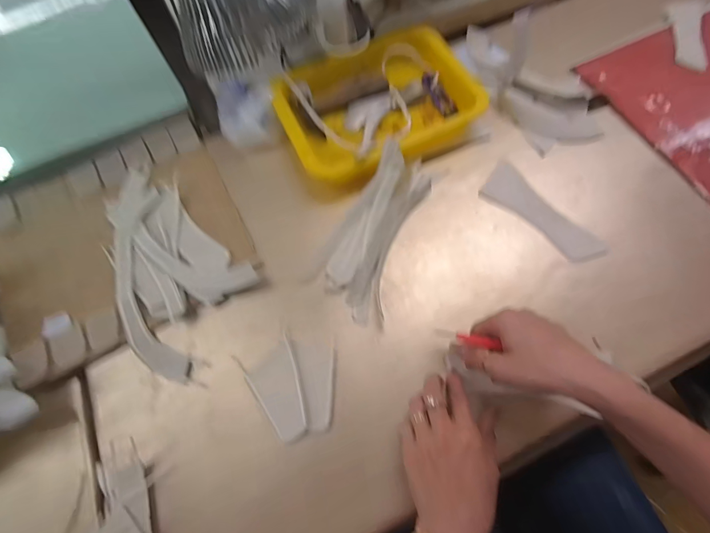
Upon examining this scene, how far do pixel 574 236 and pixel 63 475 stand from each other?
1.945 feet

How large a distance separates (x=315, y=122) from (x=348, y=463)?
414 millimetres

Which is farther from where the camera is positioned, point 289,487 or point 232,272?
point 232,272

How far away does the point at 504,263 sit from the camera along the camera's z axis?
40.0 centimetres

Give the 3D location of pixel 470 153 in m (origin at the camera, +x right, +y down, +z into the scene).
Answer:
(0.153, -0.148, 0.467)

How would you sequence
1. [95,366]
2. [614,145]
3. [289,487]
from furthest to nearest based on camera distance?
[614,145]
[95,366]
[289,487]

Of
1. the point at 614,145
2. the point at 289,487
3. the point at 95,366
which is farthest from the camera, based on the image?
the point at 614,145

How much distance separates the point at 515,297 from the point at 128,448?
0.42m

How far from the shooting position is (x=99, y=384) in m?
0.39

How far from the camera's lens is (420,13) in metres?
0.53

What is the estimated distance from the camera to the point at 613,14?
0.75 meters

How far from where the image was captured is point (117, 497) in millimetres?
337

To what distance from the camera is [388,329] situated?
1.265ft

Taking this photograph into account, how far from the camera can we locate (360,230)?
1.400 ft

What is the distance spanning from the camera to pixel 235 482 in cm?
33.9

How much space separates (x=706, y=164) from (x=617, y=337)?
0.27 meters

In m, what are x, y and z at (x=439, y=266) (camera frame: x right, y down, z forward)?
(0.100, 0.000, 0.409)

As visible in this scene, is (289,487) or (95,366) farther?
(95,366)

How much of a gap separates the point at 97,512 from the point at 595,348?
518 mm

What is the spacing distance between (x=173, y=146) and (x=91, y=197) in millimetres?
124

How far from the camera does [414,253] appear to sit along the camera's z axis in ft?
1.37

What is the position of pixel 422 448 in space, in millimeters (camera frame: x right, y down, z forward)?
(58, 156, 295)

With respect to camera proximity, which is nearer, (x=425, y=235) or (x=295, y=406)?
(x=295, y=406)
